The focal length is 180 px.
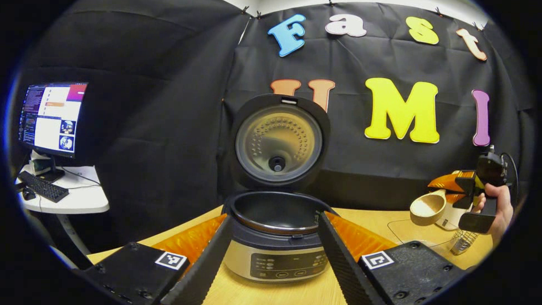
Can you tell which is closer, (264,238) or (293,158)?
(264,238)

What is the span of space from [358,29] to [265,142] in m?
0.822

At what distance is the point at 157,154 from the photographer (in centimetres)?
70.4

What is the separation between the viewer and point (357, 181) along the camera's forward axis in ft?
2.032

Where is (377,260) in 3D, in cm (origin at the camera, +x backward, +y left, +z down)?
(-5.9, -5.1, 6.2)

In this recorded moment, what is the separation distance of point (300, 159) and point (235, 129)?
16.0 centimetres

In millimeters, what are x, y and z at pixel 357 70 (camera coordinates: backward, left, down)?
(-612, -371, -399)

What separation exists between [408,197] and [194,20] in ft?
4.693

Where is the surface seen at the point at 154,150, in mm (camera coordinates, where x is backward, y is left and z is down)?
(-695, 544, -2)

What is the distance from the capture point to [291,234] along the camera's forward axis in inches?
8.08

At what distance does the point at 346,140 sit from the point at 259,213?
479 mm

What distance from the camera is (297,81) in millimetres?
765

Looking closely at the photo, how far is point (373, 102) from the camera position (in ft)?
1.912

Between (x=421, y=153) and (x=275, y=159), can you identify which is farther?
(x=421, y=153)

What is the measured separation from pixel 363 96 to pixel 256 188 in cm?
57.4

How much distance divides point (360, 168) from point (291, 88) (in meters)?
0.510

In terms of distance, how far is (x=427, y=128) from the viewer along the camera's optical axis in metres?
0.467

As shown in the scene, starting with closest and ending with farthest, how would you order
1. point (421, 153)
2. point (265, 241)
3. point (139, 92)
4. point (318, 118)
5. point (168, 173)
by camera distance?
point (265, 241) < point (318, 118) < point (421, 153) < point (139, 92) < point (168, 173)

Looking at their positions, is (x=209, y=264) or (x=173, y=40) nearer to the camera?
(x=209, y=264)

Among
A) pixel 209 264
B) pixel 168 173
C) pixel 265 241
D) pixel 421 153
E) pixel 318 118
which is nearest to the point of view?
pixel 209 264

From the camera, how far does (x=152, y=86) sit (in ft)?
2.080

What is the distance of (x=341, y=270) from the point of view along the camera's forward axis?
0.077 meters

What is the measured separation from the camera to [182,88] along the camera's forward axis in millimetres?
739
